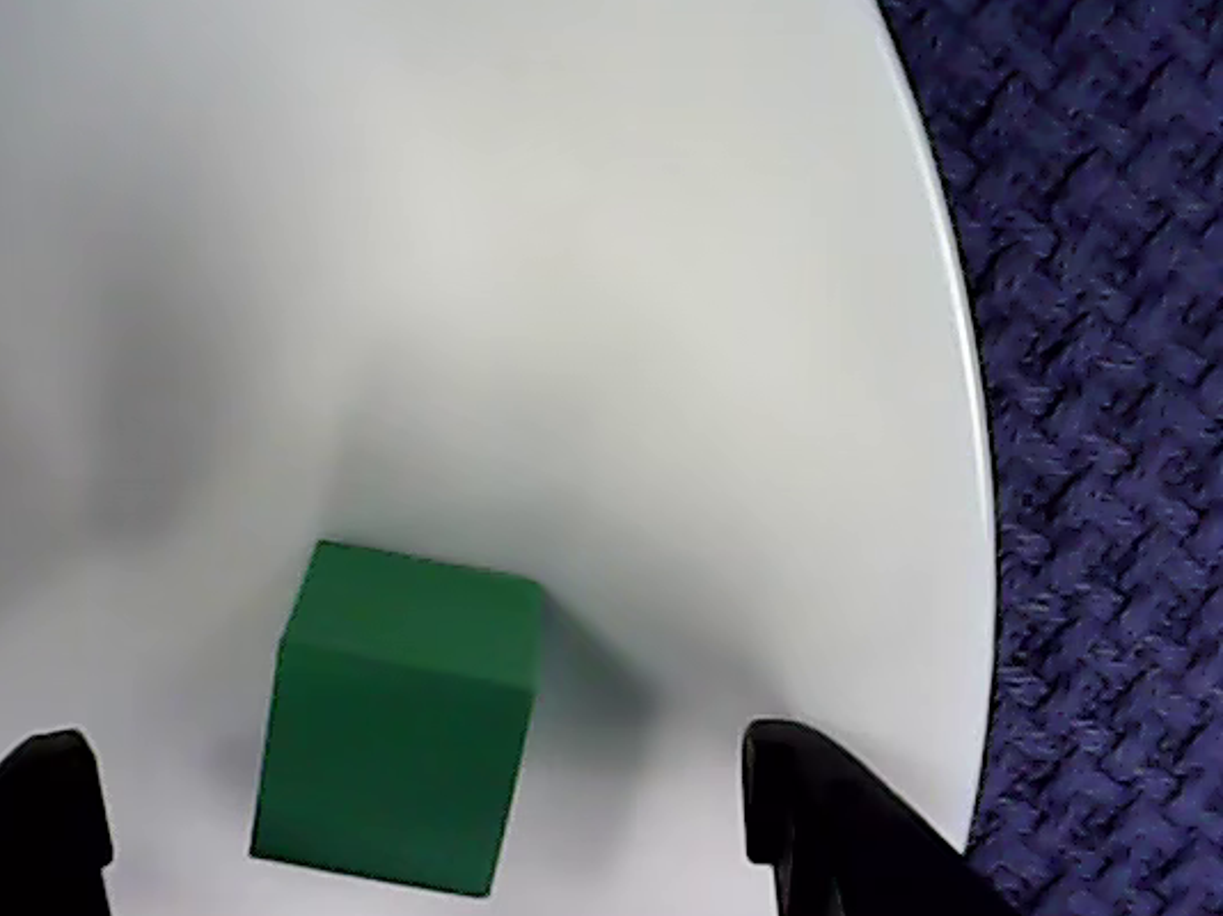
Which vertical direction in the frame gets the white plate at (548, 271) over to the green cube at (411, 658)? down
Move the green cube at (411, 658), not the camera: which way, horizontally, gets it centred in the image? right
For grasp planning: is the width of the green cube at (411, 658) more than 8.3 millimeters? (yes/no) yes
